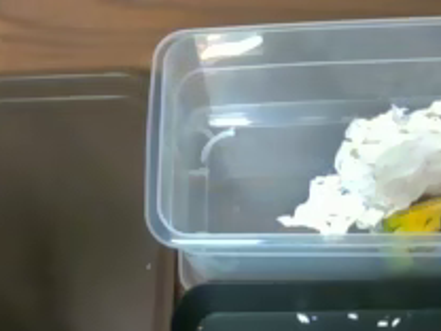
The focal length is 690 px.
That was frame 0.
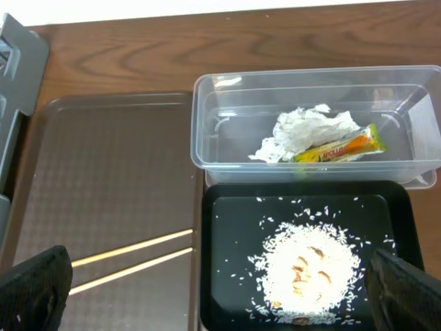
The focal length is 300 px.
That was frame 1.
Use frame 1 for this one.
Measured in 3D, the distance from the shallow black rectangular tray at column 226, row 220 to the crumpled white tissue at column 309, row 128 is 7.1 in.
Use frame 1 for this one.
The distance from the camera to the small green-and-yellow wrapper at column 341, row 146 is 16.9 in.
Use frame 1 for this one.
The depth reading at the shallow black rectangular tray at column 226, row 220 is 16.9 in.
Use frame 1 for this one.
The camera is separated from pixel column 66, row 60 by 22.1 in.
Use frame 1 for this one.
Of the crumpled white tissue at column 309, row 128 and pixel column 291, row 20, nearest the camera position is the crumpled white tissue at column 309, row 128.
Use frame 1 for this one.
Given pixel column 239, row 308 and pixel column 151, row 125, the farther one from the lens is pixel column 151, row 125.
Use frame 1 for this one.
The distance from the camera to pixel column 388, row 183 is 15.7 in.
